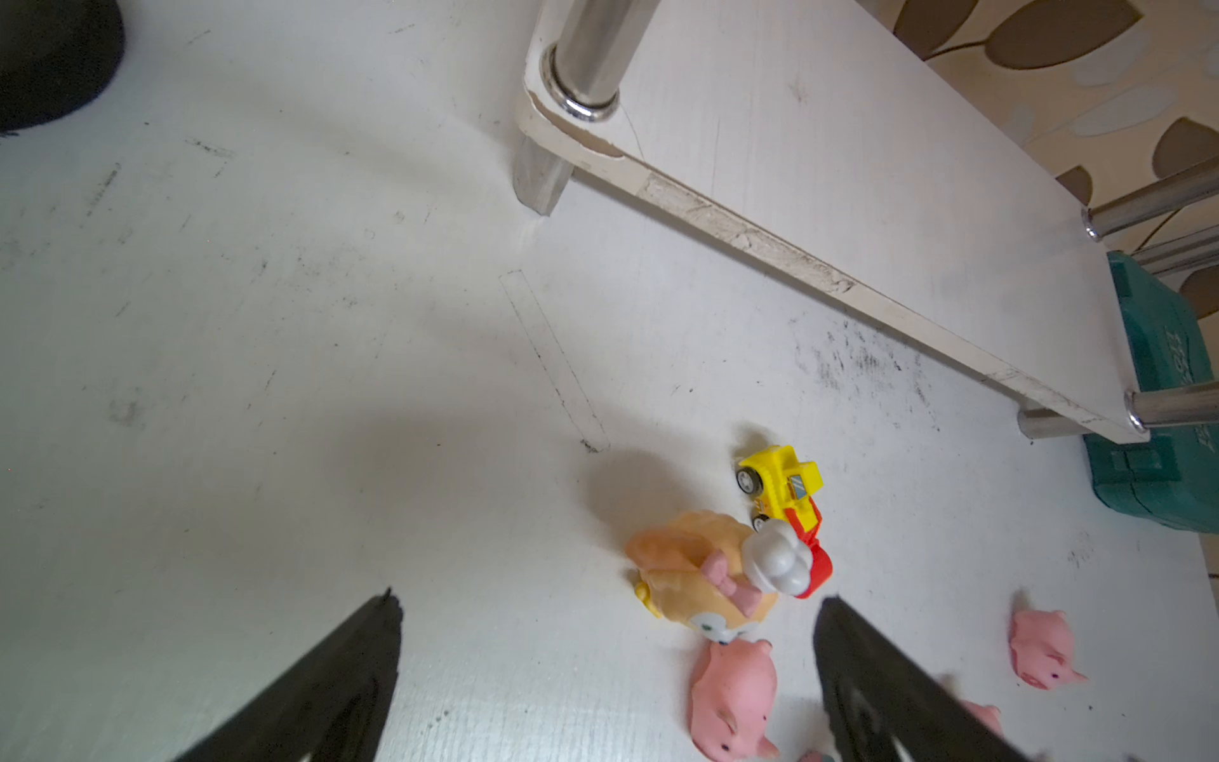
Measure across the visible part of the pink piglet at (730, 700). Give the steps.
True size ≈ 3.7 cm
Edge pixels: (688, 701), (775, 700)
Size in the image = √((775 − 688)² + (701 − 700)²) = 87 px
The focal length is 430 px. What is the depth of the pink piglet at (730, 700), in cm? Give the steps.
Distance from the camera = focal length × true size / size in the image = 430 × 3.7 / 87 = 18.3 cm
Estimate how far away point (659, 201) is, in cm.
17.7
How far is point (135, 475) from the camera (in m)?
0.132
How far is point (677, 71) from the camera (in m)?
0.183
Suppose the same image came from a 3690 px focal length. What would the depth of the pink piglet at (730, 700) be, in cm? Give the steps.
Distance from the camera = focal length × true size / size in the image = 3690 × 3.7 / 87 = 156.9 cm
